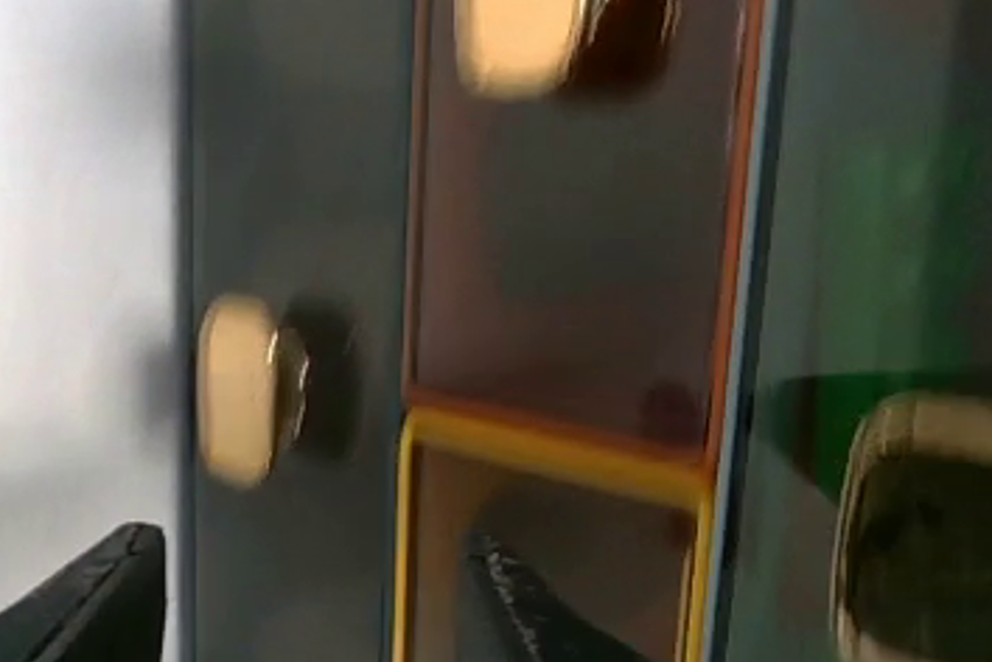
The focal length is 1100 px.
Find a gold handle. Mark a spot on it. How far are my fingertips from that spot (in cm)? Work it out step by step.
Where the fingertips would meet: pixel (306, 552), depth ~ 14.9 cm
Gold handle: pixel (250, 360), depth ~ 24.4 cm
Forward = object depth - fingertip depth = 24.4 - 14.9 = 9.5 cm
Right of the fingertips ~ -1.6 cm
Down from the fingertips ~ -3.2 cm
Distance = sqrt(forward**2 + right**2 + down**2) = sqrt(9.5**2 + (-1.6)**2 + (-3.2)**2) = 10.2 cm
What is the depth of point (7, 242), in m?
0.254
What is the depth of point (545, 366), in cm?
20.3
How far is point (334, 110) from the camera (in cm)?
23.7
